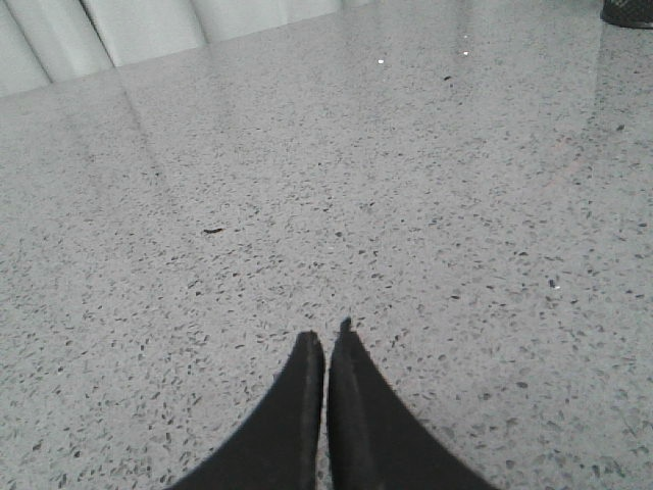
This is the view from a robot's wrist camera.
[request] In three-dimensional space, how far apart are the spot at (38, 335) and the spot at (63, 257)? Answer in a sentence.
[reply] The spot at (63, 257) lies at a distance from the spot at (38, 335) of about 6 cm.
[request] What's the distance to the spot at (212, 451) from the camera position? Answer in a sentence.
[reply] Measured from the camera, the spot at (212, 451) is 15 cm away.
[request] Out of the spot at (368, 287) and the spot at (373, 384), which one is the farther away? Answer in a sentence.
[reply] When the spot at (368, 287) and the spot at (373, 384) are compared by camera distance, the farther is the spot at (368, 287).
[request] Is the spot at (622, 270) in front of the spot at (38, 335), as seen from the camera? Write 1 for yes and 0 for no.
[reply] 1
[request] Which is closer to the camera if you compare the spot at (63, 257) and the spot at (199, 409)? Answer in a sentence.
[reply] Of the spot at (63, 257) and the spot at (199, 409), the shallower in depth is the spot at (199, 409).
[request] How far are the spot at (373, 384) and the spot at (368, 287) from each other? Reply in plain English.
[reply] Straight-line distance, the spot at (373, 384) to the spot at (368, 287): 11 cm.
